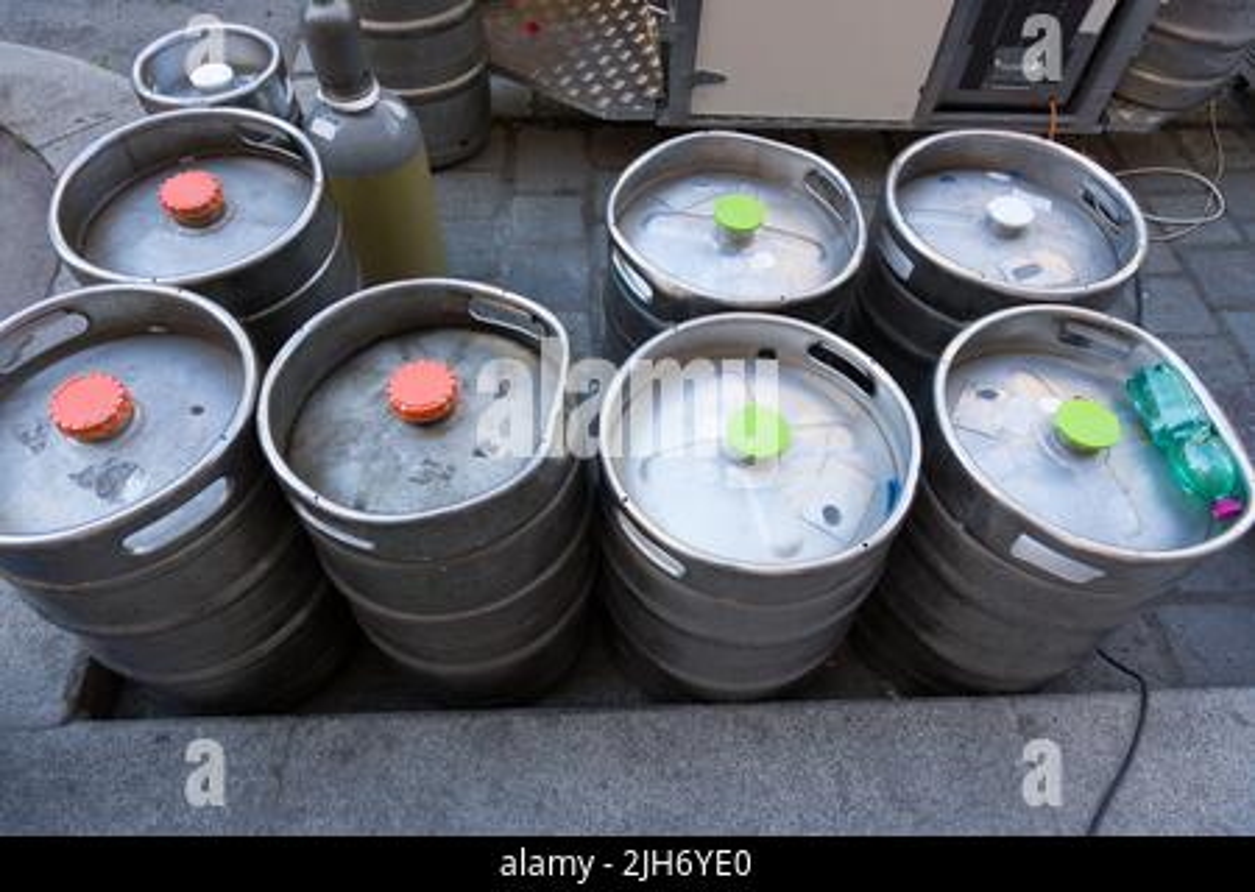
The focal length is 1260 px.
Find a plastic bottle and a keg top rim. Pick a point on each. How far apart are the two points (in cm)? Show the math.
Plastic bottle: at (1189, 439), depth ≈ 153.6 cm
Keg top rim: at (776, 436), depth ≈ 151.0 cm
Difference across the image ≈ 50.6 cm
Depth difference = 153.6 - 151.0 = 2.6 cm
Total distance = √(difference across the image² + depth difference²) = √(50.6² + 2.6²) = 50.7 cm
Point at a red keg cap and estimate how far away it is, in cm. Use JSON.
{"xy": [93, 408], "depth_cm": 146.7}
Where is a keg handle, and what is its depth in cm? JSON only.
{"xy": [185, 508], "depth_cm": 148.8}
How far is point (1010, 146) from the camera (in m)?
1.862
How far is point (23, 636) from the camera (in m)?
1.870
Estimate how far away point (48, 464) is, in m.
1.494
